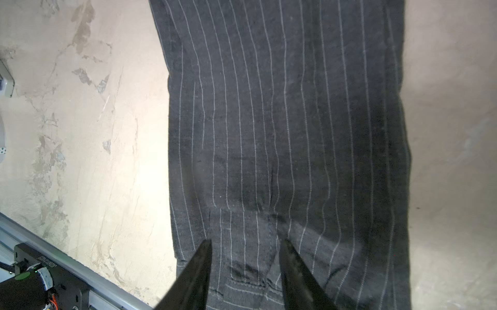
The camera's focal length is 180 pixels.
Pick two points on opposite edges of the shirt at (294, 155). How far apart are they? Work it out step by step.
Actual size ~ 20.3 cm
Edges: (168, 155), (410, 155)
Size in pixels = 410 - 168 = 242 px
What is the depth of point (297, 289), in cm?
6.6
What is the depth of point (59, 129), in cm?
25.7
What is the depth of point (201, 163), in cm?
17.0
